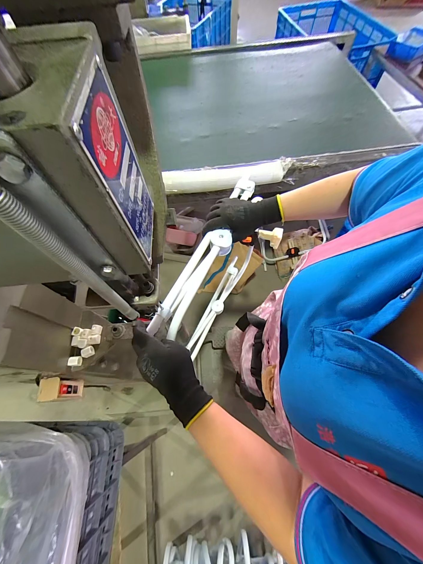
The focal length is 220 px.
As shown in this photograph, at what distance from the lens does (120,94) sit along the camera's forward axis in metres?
0.19

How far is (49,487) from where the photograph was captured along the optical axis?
33.3 centimetres

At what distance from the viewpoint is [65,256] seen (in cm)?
13.4

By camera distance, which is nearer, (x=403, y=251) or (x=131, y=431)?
(x=403, y=251)

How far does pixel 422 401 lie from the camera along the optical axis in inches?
5.44

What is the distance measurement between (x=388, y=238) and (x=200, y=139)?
1.02 m

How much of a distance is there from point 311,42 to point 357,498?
76.53 inches

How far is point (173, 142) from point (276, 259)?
3.247ft

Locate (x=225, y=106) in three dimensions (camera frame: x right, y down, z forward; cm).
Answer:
(7.1, -89.9, 111.1)

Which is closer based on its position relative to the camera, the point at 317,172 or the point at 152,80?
the point at 317,172

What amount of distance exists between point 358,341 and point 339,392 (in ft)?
0.14

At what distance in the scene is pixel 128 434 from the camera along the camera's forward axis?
3.921 feet

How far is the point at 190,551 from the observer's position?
0.68 metres

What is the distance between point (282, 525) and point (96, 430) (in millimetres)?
492

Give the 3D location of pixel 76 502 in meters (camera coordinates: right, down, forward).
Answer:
(-0.240, 0.392, 0.382)

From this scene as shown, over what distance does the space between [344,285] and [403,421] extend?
0.10 m

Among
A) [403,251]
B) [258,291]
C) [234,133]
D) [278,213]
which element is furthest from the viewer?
[258,291]

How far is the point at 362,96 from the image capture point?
1.01m

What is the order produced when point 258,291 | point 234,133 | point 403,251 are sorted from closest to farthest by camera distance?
point 403,251
point 234,133
point 258,291

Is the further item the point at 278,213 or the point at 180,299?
the point at 278,213

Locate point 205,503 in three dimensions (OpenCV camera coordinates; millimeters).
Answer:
(-29, 1096, 1069)

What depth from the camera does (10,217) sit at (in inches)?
3.96

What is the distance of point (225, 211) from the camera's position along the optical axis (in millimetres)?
459
